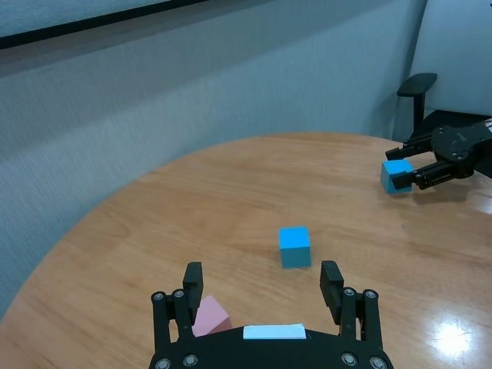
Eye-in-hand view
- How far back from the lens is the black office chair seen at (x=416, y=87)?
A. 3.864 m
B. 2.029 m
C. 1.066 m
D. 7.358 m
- C. 1.066 m
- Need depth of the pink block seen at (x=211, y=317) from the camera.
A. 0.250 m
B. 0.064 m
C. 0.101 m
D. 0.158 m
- A. 0.250 m
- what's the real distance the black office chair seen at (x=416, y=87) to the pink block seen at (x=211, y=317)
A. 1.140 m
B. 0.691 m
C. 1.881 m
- A. 1.140 m
